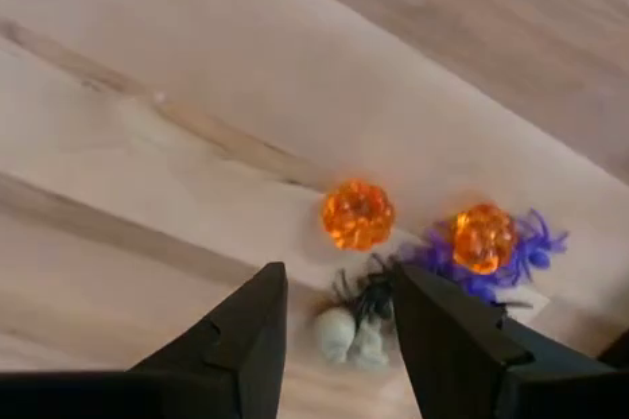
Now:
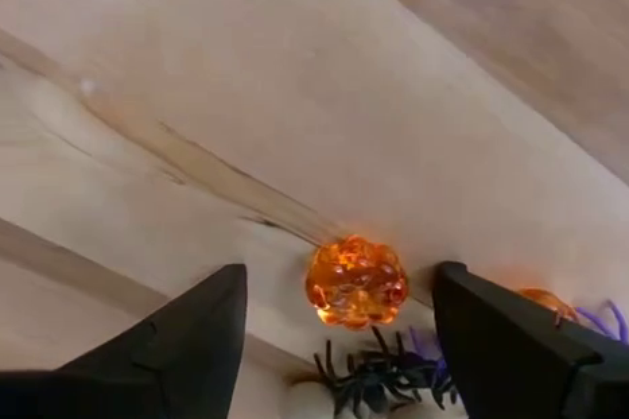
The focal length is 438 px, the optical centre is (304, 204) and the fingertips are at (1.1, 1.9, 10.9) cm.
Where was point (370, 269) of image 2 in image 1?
[366, 206]
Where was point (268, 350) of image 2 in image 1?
[300, 289]
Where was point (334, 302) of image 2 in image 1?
[344, 233]
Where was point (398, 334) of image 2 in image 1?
[391, 257]
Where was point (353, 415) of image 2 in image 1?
[369, 327]
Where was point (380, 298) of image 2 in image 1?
[376, 226]
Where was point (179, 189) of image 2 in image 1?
[228, 166]
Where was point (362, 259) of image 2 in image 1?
[360, 199]
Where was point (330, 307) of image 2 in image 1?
[342, 237]
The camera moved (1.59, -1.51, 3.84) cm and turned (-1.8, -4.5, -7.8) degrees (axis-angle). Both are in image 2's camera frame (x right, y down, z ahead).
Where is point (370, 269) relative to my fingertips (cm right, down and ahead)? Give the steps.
In image 1: (366, 206)
Lens distortion: small
Without the rotation = (366, 206) rotated by (1.8, 4.5, 7.8) degrees = (402, 203)
Shift in y = 203 − 269 = -66 px
Pixels from centre = 203 − 204 = -1 px
Depth = (focal length × move down − pixels from centre × move ahead) ÷ shift = (438 × (-1.51) − (-1) × 3.84) ÷ (-66) = (-661.38 − (-3.84)) ÷ (-66) = -657.54 ÷ (-66) = 10.0 cm
Right of the camera = (x − centre x) × depth ÷ focal length = (370 − 304) × 10.0 ÷ 438 = 1.5 cm
Down from the camera = (y − centre y) × depth ÷ focal length = (269 − 204) × 10.0 ÷ 438 = 1.5 cm
From the fingertips = (right, down, depth) − fingertips = (1.5, 1.5, 10.0) − (1.1, 1.9, 10.9) = (0.4, -0.4, -0.9) cm
Between the fingers? yes
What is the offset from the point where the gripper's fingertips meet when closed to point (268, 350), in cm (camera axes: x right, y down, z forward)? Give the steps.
In image 1: (300, 289)
Lens distortion: small
Without the rotation = (300, 289) rotated by (1.8, 4.5, 7.8) degrees = (324, 276)
Shift in y = 276 − 350 = -74 px
Pixels from centre = 276 − 204 = 72 px
Depth = (focal length × move down − pixels from centre × move ahead) ÷ shift = (438 × (-1.51) − 72 × 3.84) ÷ (-74) = (-661.38 − 276.48) ÷ (-74) = -937.86 ÷ (-74) = 12.7 cm
Right of the camera = (x − centre x) × depth ÷ focal length = (268 − 304) × 12.7 ÷ 438 = -1.0 cm
Down from the camera = (y − centre y) × depth ÷ focal length = (350 − 204) × 12.7 ÷ 438 = 4.2 cm
From the fingertips = (right, down, depth) − fingertips = (-1.0, 4.2, 12.7) − (1.1, 1.9, 10.9) = (-2.1, 2.3, 1.8) cm
Between the fingers? no
